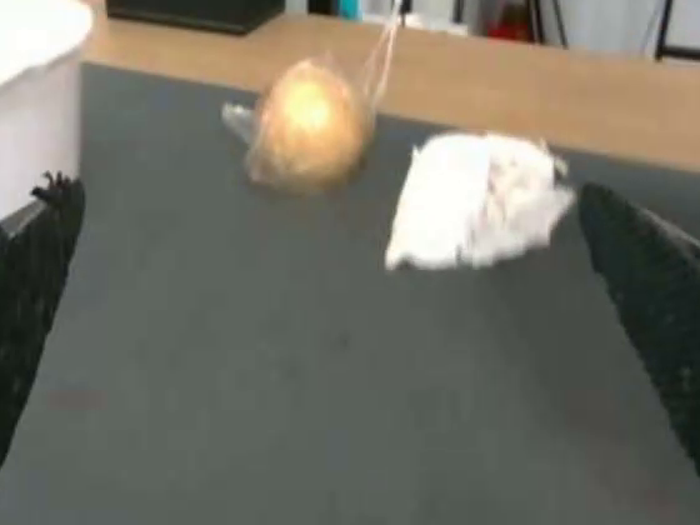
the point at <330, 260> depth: 36.4cm.
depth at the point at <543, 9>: 274.9cm.
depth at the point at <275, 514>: 23.9cm.
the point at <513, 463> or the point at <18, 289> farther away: The point at <513, 463>.
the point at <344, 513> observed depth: 24.2cm.
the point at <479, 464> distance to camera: 26.2cm.
